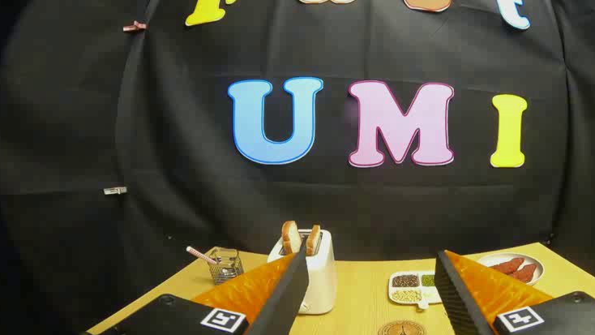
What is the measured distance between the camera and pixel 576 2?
0.417 meters

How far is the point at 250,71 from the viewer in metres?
0.789

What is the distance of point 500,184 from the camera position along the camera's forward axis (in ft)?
2.304

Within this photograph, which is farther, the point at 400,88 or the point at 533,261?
the point at 400,88

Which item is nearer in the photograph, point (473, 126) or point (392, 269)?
point (392, 269)

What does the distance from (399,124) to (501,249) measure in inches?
26.37

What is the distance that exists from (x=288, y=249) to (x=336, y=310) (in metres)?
0.171

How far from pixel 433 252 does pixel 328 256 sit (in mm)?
471

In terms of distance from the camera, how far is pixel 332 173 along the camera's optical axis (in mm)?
777

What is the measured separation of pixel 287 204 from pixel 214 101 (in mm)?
434

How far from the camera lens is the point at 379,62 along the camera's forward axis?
724 mm

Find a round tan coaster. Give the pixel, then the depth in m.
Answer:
[401, 332], 0.358 m

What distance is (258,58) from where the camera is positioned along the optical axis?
78.1 centimetres

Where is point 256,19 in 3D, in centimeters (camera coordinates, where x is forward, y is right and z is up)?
(77.0, -18.0, 55.8)

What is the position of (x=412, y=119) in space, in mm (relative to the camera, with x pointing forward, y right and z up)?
(721, 336, 163)

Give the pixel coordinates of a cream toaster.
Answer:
[312,277]

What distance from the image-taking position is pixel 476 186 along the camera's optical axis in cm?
71.5

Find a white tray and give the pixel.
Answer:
(414, 287)

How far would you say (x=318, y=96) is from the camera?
76.1 cm
